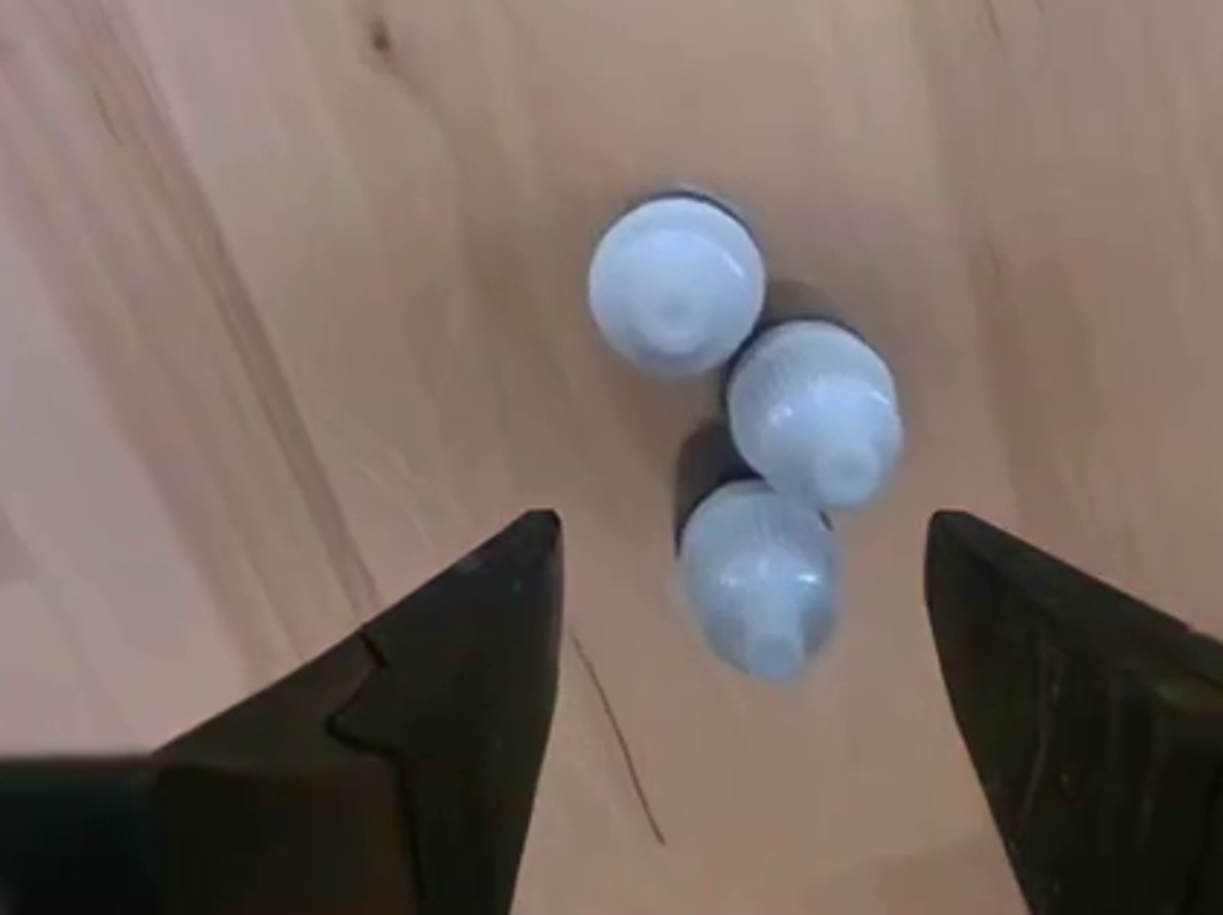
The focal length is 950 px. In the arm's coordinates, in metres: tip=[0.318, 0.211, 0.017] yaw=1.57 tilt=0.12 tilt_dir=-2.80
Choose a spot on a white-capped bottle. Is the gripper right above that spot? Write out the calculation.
White-capped bottle: at (759, 562)
Where the gripper would land: (766, 563)
Error right in the picture: about -0.001 m
Error up in the picture: about 0.002 m
Picture right, in the arm's axes = (cos(yaw), sin(yaw)) = (cos(1.57), sin(1.57)) = (0.001, 1.000)
Picture up, in the arm's axes = (-sin(yaw), cos(yaw)) = (-1.000, 0.001)
Move = error right * picture right + error up * picture up = -0.001 * (0.001, 1.000) + 0.002 * (-1.000, 0.001) = (-0.002, -0.001) m
Target = tip + move = (0.318, 0.211) + (-0.002, -0.001) = (0.316, 0.210) m
Length of the move = sqrt((-0.002)^2 + (-0.001)^2) = 0.002 m
Lined up (within 0.02 m)? 0.002 < 0.02, so yes
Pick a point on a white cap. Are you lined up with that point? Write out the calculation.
White cap: at (675, 265)
Where the gripper would land: (766, 563)
Error right in the picture: about -0.010 m
Error up in the picture: about 0.035 m
Picture right, in the arm's axes = (cos(yaw), sin(yaw)) = (cos(1.57), sin(1.57)) = (0.001, 1.000)
Picture up, in the arm's axes = (-sin(yaw), cos(yaw)) = (-1.000, 0.001)
Move = error right * picture right + error up * picture up = -0.010 * (0.001, 1.000) + 0.035 * (-1.000, 0.001) = (-0.035, -0.010) m
Target = tip + move = (0.318, 0.211) + (-0.035, -0.010) = (0.283, 0.201) m
Length of the move = sqrt((-0.035)^2 + (-0.010)^2) = 0.036 m
Lined up (within 0.02 m)? 0.036 >= 0.02, so no
